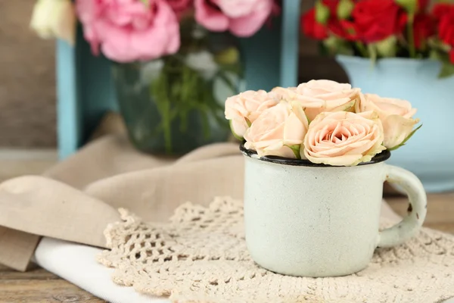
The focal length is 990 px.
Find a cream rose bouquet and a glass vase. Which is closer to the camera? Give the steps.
Cream rose bouquet: at (320, 122), depth ≈ 54.6 cm
Glass vase: at (180, 93), depth ≈ 83.5 cm
Depths: 54.6 < 83.5
Closer to the camera: cream rose bouquet
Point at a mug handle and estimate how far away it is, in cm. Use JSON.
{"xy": [412, 210], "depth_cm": 60.5}
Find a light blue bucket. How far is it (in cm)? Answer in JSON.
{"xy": [430, 113], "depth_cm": 77.4}
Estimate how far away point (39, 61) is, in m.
0.967
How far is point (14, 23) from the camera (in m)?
0.954
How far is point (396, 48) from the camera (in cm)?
78.5
